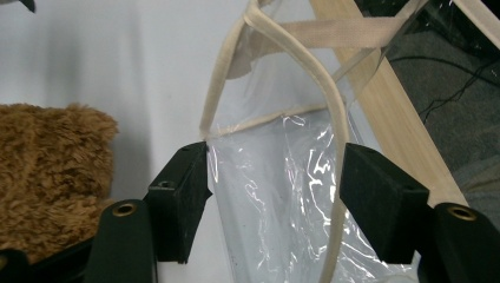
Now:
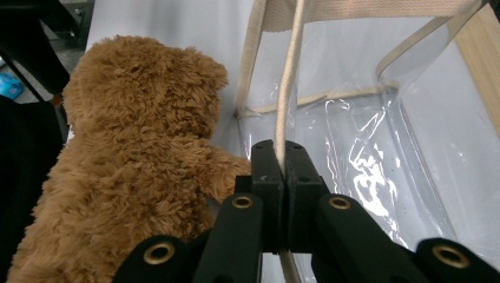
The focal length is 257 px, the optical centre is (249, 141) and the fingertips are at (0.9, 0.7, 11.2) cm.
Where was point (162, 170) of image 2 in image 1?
[36, 243]
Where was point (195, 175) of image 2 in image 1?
[79, 237]
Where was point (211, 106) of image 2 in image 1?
[98, 161]
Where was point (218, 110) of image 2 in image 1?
[107, 162]
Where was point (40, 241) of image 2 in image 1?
out of view
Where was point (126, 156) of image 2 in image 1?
out of view
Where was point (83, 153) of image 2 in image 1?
out of view
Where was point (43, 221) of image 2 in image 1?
out of view
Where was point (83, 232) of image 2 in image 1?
out of view
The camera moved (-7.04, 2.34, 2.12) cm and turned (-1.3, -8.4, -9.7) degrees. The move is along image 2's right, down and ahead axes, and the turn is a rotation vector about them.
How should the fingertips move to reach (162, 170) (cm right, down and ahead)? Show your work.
Same point in image 1: (36, 243)
Lens distortion: small
With the camera's turn undone = (36, 243) rotated by (1.3, 8.4, 9.7) degrees = (82, 196)
Parallax in x = 82 − 162 = -80 px
Pixels from centre = 82 − 249 = -167 px
Depth = (focal length × move right − pixels from centre × move ahead) / parallax = (257 × (-7.04) − (-167) × 2.12) / (-80) = (-1809.28 − (-354.04)) / (-80) = -1455.24 / (-80) = 18.2 cm
Right of the camera = (x − centre x) × depth / focal length = (162 − 249) × 18.2 / 257 = -6.2 cm
Down from the camera = (y − centre y) × depth / focal length = (170 − 141) × 18.2 / 257 = 2.1 cm
From the fingertips = (right, down, depth) − fingertips = (-6.2, 2.1, 18.2) − (0.9, 0.7, 11.2) = (-7.1, 1.4, 7.0) cm
Between the fingers? no
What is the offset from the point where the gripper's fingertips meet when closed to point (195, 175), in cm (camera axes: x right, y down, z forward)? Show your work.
Same point in image 1: (79, 237)
Lens distortion: small
With the camera's turn undone = (79, 237) rotated by (1.3, 8.4, 9.7) degrees = (118, 199)
Parallax in x = 118 − 195 = -77 px
Pixels from centre = 118 − 249 = -131 px
Depth = (focal length × move right − pixels from centre × move ahead) / parallax = (257 × (-7.04) − (-131) × 2.12) / (-77) = (-1809.28 − (-277.72)) / (-77) = -1531.56 / (-77) = 19.9 cm
Right of the camera = (x − centre x) × depth / focal length = (195 − 249) × 19.9 / 257 = -4.2 cm
Down from the camera = (y − centre y) × depth / focal length = (175 − 141) × 19.9 / 257 = 2.6 cm
From the fingertips = (right, down, depth) − fingertips = (-4.2, 2.6, 19.9) − (0.9, 0.7, 11.2) = (-5.1, 1.9, 8.7) cm
Between the fingers? no
